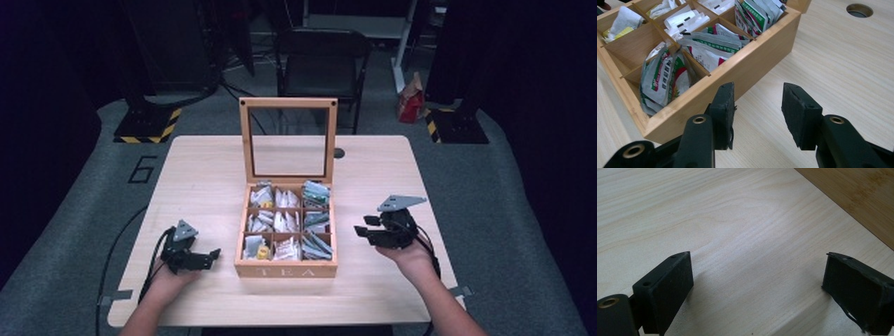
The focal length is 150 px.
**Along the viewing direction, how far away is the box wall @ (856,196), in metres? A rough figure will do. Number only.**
0.13

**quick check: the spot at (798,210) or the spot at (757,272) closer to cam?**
spot at (757,272)

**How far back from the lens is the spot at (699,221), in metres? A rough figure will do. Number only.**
0.13

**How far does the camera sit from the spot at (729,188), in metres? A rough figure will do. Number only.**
0.15

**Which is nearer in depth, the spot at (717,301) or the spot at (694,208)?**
spot at (717,301)

